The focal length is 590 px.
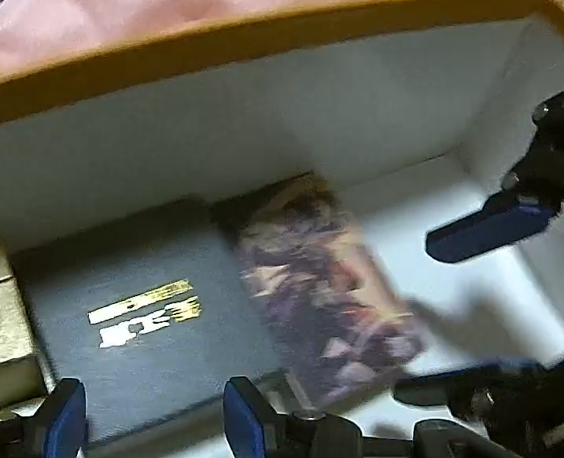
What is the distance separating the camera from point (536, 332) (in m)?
0.26

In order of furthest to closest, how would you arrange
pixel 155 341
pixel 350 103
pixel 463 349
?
pixel 463 349 → pixel 350 103 → pixel 155 341

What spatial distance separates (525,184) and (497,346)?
0.10m

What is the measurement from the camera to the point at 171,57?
153 mm

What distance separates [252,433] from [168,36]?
10.0cm

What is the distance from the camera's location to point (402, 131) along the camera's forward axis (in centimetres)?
26.1

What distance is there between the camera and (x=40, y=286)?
183 mm

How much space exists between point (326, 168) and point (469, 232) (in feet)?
0.24

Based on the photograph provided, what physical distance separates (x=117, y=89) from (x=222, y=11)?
0.558ft

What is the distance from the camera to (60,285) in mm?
185

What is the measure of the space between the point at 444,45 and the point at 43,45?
0.630ft

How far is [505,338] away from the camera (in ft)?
0.84

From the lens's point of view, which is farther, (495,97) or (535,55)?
(495,97)

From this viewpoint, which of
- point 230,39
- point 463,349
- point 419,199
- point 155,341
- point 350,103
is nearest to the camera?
point 230,39

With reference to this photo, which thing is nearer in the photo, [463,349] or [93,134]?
[93,134]

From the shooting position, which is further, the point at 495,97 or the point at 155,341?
the point at 495,97

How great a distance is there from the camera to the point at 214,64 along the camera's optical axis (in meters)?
0.16

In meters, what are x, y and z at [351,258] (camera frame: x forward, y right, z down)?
(0.231, 0.027, 0.011)

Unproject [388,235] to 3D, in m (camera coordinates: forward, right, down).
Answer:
(0.267, 0.049, 0.003)

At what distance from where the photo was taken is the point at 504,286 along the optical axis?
27.1cm

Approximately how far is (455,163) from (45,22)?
0.741 feet

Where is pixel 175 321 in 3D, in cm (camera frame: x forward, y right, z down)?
(18.9, -3.4, 3.0)

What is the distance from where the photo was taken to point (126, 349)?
0.18m
